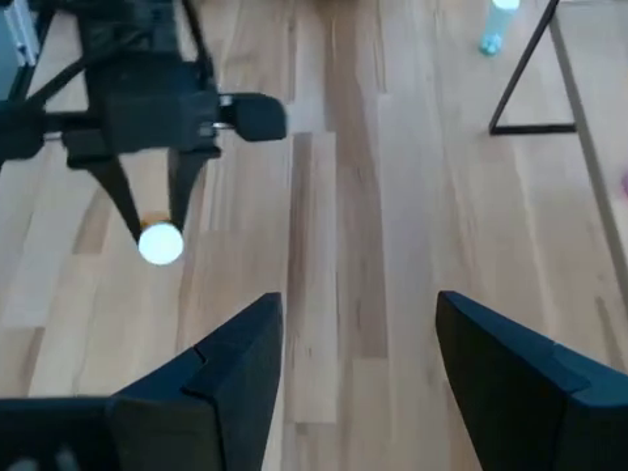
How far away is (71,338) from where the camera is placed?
1.251 ft

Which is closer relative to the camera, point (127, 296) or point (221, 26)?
point (127, 296)

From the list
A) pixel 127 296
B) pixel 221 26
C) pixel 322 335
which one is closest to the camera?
pixel 322 335

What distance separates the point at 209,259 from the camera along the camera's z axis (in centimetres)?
39.8

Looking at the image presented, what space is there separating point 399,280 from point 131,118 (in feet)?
0.823

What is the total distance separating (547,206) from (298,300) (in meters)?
0.247

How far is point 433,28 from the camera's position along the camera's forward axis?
1.578ft

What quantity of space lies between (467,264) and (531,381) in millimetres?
327

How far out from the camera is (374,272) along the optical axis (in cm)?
38.0

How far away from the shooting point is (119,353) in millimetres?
372

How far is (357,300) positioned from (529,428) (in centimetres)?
30.7

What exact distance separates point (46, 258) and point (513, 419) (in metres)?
0.449

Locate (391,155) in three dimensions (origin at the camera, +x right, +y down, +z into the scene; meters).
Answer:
(0.079, -0.081, 0.423)

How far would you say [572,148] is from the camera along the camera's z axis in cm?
40.8

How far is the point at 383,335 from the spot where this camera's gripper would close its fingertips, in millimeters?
263

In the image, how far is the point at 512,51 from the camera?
45.8 centimetres

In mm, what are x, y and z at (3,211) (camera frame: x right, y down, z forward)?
(-316, -25, 437)

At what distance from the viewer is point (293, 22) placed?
1.649ft

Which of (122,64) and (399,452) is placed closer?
(122,64)

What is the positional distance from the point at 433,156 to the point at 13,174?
438mm

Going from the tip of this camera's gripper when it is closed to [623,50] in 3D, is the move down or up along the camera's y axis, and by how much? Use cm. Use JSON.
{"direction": "up", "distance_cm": 14.0}

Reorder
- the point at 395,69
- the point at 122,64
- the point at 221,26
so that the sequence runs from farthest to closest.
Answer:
the point at 221,26 → the point at 395,69 → the point at 122,64

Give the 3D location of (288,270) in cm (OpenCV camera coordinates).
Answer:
(-2.3, 3.2, 38.8)

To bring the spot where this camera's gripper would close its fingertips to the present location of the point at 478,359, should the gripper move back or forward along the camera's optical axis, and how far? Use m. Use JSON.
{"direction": "back", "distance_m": 0.026}

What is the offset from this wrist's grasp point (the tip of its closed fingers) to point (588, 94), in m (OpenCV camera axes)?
(0.158, -0.107, 0.150)

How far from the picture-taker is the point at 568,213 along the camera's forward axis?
0.384 m
